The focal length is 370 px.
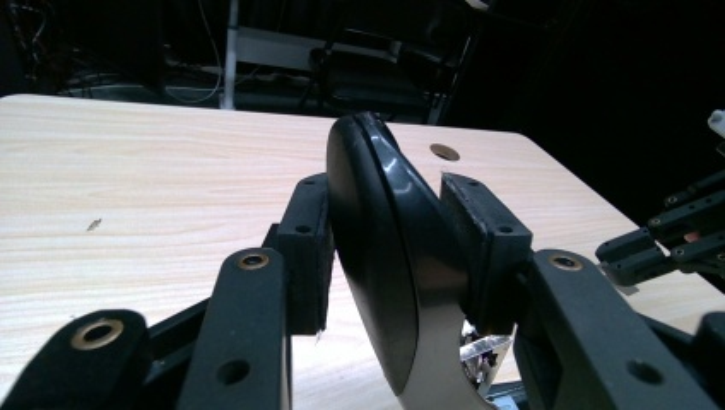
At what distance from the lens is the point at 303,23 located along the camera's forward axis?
1.862 meters

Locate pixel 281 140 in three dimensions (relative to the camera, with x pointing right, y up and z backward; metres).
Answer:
(-0.101, 0.080, -0.469)

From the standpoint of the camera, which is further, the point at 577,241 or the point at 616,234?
the point at 616,234

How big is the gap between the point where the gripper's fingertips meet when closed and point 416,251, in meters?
0.038

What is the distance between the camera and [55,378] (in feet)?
0.159

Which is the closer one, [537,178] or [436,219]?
[436,219]

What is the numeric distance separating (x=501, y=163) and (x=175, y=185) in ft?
1.600

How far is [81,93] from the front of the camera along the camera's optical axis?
1.532 meters

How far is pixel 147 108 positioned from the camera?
442 mm

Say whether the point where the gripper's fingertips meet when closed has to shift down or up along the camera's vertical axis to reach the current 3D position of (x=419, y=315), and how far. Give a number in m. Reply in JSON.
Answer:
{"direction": "down", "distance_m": 0.017}

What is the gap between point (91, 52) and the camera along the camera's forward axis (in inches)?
60.59

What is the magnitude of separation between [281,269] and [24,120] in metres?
0.445

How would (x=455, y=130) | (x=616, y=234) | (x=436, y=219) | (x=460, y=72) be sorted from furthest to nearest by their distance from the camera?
(x=460, y=72), (x=455, y=130), (x=616, y=234), (x=436, y=219)

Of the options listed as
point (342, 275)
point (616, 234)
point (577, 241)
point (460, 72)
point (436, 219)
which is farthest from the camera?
point (460, 72)

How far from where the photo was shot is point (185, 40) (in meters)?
1.801

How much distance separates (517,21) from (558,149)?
19.13 inches

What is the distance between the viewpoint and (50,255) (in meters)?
0.264

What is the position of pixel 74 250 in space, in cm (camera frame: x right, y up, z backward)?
(-21.2, -3.4, -27.2)

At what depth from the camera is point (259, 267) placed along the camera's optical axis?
7.0 cm

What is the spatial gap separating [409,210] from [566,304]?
0.105 feet

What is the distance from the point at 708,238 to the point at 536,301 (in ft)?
0.874

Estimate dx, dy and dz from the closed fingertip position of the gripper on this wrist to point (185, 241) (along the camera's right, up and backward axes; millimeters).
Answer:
(-157, -25, -195)

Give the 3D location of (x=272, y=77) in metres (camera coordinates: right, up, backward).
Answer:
(-0.503, 0.724, -2.112)

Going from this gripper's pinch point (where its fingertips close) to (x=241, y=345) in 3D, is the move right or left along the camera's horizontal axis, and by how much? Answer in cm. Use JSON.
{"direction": "left", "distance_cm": 2.8}

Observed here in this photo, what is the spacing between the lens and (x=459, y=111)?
1.641 m

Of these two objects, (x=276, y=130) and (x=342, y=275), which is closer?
(x=342, y=275)

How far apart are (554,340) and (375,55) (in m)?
1.790
